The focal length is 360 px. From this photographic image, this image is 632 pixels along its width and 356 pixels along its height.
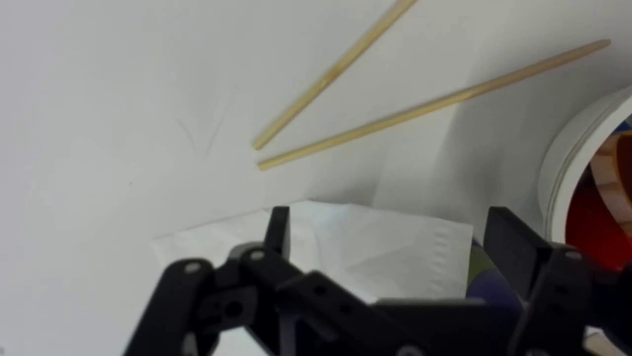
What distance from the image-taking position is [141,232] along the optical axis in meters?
0.252

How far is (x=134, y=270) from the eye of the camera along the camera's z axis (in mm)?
261

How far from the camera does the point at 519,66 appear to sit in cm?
22.1

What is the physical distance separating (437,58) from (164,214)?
204mm

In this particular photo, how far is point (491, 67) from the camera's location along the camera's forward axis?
221 millimetres

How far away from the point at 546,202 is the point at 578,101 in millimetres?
70

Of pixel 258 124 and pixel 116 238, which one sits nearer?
pixel 258 124

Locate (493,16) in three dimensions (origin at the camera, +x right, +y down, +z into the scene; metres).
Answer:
(0.102, -0.095, 0.212)

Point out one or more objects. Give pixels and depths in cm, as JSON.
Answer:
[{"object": "white table", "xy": [108, 109], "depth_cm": 22.4}, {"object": "thin white paper towel", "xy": [382, 246], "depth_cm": 25.2}]

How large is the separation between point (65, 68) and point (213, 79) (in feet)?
0.284

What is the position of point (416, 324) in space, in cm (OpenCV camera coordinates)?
(2.4, 3.5, 8.7)

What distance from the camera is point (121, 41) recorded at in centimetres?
21.1

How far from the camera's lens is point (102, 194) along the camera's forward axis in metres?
0.242

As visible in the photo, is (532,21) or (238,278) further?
(532,21)

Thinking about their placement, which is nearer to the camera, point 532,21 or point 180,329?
point 180,329

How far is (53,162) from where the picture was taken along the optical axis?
234mm

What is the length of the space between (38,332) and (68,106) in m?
0.181

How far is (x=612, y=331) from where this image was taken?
114 millimetres
